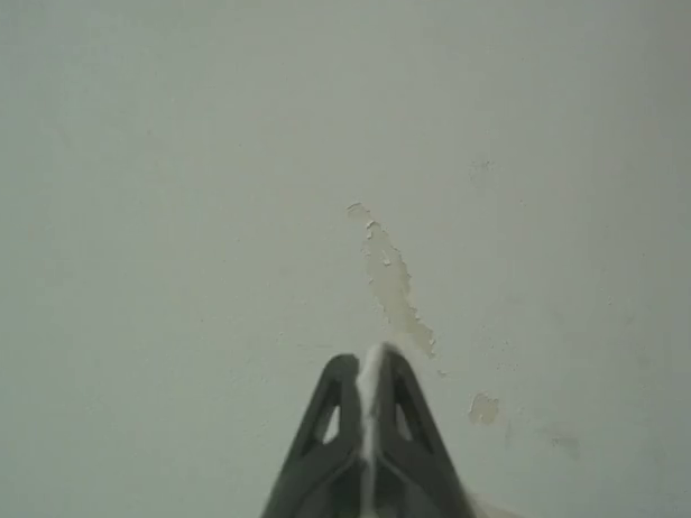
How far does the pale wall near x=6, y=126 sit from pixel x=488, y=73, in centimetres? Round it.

Around 26 centimetres

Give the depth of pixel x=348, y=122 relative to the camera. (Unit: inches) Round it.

Around 13 inches

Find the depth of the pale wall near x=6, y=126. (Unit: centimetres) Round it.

Around 29 centimetres

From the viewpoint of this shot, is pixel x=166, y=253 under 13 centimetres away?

Nope

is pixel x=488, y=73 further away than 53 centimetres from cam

Nope

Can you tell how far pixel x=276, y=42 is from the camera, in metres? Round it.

Around 0.32 metres

